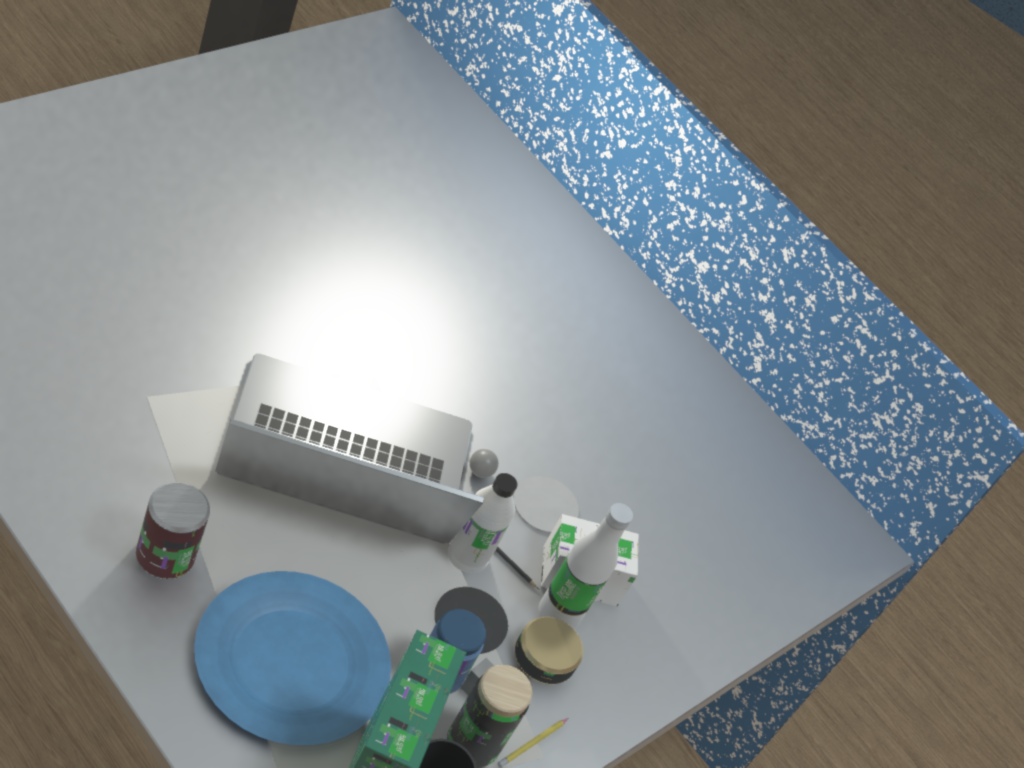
Question: Say the depth of the plate at (292,658). (in metres)
Answer: 2.07 metres

Question: distance the bottle at (485,526) and the can at (549,650)
(in metres)
Answer: 0.18 metres

Question: Give me the range from the camera to the can at (549,650). (in metres)
Answer: 2.16 metres

